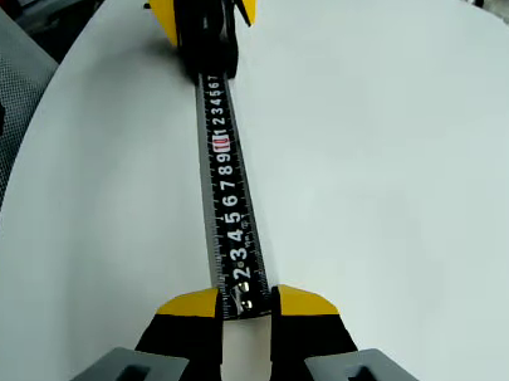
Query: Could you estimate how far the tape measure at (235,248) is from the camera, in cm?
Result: Somewhere near 12.8 centimetres.
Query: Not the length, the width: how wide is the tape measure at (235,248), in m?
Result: It's about 0.025 metres across.
